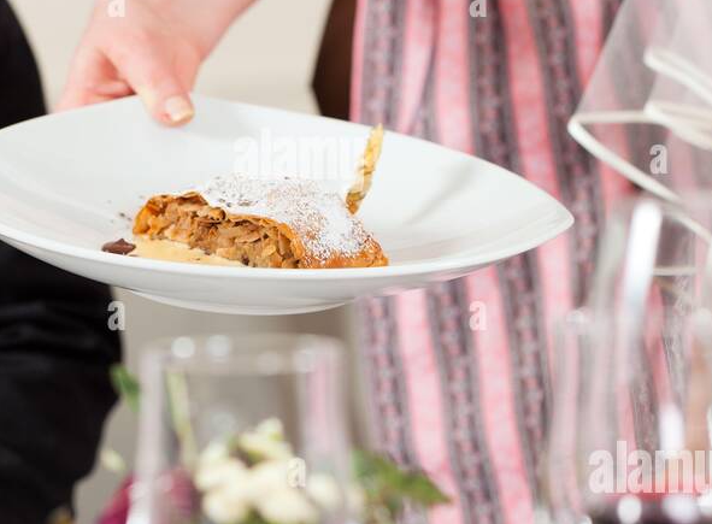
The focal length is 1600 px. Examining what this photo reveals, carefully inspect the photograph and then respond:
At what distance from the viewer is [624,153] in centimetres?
170

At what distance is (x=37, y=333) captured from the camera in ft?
5.91

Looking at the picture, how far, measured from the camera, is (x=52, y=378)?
1789 millimetres

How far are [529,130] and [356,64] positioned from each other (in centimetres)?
26

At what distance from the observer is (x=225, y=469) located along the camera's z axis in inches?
20.8

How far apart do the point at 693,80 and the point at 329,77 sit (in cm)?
73

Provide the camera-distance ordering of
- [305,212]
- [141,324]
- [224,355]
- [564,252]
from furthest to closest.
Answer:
[141,324], [564,252], [305,212], [224,355]

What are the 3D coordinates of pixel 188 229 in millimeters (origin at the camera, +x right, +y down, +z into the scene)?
(-117, -23, 1116)

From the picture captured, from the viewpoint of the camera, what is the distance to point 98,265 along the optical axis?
2.93ft

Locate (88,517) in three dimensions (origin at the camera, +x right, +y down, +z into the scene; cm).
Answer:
(-59, 56, 353)

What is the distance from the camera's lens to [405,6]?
2.05 metres

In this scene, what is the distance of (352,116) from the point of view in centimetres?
215

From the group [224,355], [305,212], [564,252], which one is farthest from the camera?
[564,252]

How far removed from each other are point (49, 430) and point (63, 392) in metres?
0.05

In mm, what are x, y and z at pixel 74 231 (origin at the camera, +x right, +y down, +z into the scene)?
(-192, -20, 1081)

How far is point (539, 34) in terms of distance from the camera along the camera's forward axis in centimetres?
200

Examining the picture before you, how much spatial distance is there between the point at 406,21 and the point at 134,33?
849 millimetres

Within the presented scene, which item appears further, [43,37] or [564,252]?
[43,37]

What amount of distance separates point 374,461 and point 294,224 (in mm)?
182

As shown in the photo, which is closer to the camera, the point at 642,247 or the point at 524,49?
the point at 642,247

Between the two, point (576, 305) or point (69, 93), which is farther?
point (576, 305)

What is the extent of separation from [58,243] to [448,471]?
1.29 metres

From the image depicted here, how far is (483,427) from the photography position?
2.09m
